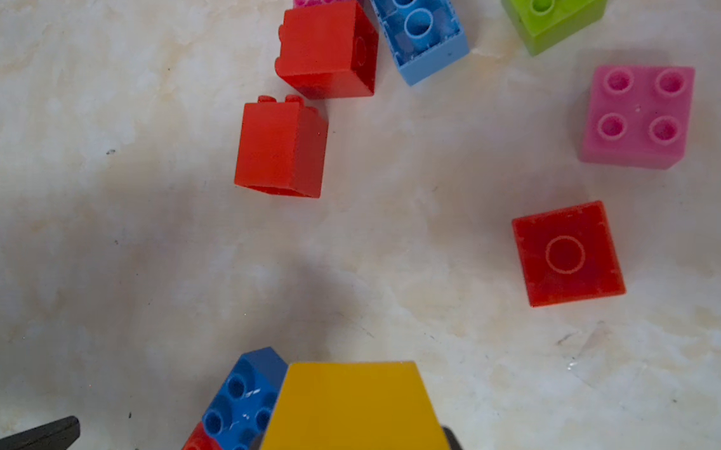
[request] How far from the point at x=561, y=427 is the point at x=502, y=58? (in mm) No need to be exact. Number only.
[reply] 151
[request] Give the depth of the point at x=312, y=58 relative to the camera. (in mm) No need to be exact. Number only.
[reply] 198
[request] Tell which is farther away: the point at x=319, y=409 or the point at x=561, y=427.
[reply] point at x=561, y=427
